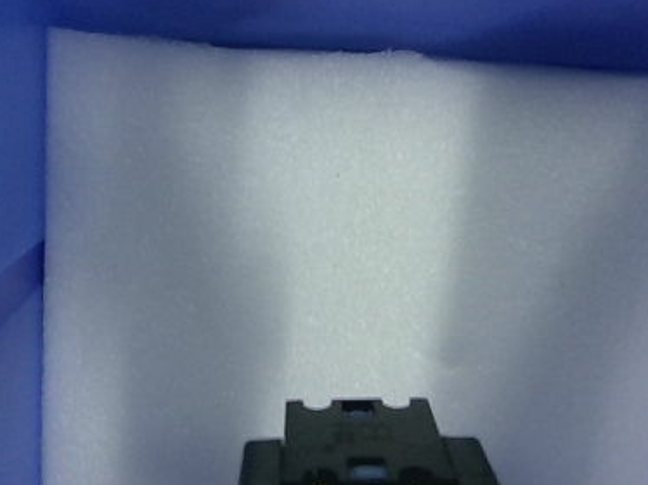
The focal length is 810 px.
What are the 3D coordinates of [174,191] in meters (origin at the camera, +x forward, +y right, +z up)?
(0.196, -0.037, 0.013)

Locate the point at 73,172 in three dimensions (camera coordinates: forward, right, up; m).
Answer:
(0.193, -0.061, 0.017)

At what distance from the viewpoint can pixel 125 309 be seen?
20.1cm

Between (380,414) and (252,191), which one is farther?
(252,191)

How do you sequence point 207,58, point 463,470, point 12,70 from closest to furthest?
point 463,470, point 12,70, point 207,58

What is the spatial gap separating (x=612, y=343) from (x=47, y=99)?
15.2 cm

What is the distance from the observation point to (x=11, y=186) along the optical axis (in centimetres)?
17.3

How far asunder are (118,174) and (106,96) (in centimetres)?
1.9

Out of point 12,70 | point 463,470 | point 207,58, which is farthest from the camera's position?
point 207,58

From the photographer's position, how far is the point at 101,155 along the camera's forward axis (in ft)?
0.631

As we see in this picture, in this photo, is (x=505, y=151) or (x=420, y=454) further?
(x=505, y=151)

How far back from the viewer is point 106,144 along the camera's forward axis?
0.630ft

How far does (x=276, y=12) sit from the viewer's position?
0.589ft

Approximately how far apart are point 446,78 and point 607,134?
0.042 meters

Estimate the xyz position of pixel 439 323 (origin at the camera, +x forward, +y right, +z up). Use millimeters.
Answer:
(206, 29, -20)

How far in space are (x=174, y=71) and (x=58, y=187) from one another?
4.0cm

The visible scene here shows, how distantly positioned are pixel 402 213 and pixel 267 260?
0.116ft

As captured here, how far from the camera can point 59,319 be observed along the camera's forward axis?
0.201m

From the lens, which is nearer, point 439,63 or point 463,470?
point 463,470

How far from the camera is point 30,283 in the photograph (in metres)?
0.192

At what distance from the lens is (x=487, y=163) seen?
0.649ft

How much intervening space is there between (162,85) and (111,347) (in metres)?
0.067

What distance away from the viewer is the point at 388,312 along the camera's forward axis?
20.5 cm
